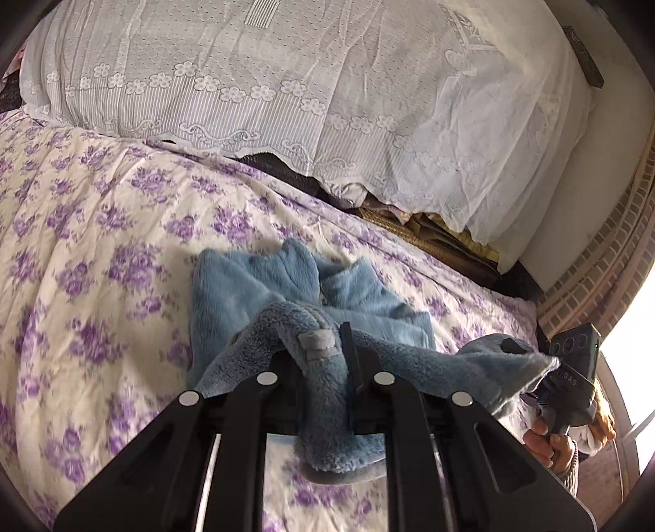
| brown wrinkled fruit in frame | false |
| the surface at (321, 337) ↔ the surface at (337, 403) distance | 26 mm |
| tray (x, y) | not in the image |
